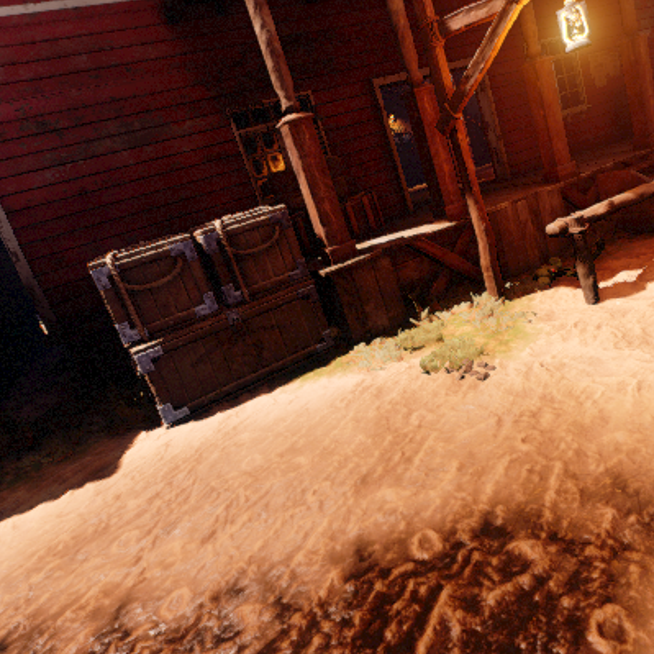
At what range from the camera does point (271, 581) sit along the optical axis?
289cm

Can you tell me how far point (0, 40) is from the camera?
7.20m

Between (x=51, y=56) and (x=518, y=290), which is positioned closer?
(x=518, y=290)

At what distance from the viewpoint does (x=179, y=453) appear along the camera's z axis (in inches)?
198

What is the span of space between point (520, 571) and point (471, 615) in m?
0.31

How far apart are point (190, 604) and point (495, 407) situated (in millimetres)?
2264

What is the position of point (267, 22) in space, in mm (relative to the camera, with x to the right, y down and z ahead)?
(-588, -3192, 5559)

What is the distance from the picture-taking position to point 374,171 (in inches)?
356

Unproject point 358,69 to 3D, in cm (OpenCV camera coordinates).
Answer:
(56, -434, 874)

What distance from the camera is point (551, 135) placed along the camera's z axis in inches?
272

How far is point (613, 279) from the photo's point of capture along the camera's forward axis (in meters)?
5.39

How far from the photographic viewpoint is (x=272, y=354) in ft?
20.1

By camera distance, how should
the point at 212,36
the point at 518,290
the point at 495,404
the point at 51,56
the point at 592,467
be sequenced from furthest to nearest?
the point at 212,36 > the point at 51,56 > the point at 518,290 > the point at 495,404 > the point at 592,467

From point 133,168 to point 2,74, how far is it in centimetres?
177

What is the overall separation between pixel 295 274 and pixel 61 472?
120 inches

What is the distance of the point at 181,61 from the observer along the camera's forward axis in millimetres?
7890

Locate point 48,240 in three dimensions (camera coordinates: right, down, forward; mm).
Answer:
(-3678, -1182, 7673)

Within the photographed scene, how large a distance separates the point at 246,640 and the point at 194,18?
8089mm

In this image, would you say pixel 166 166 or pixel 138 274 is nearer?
pixel 138 274

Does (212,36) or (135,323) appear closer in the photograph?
(135,323)

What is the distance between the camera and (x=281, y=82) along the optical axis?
5692 mm

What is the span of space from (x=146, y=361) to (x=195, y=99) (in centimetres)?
443

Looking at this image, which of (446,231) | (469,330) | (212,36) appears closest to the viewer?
(469,330)
